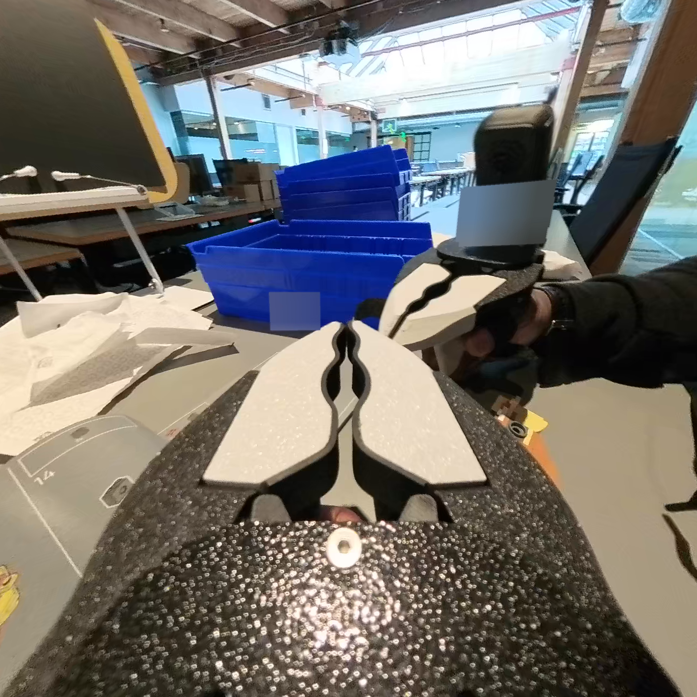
For this image, determine the depth of the point at (x=230, y=361). In cm, please. No need to be exact.
32
In three-dimensional space, how far apart are the point at (x=230, y=361) and the point at (x=40, y=106) (cm)? No need to be exact.
41
How far off is the point at (x=334, y=25) from the point at (x=595, y=330) (cm)? No need to be exact.
695
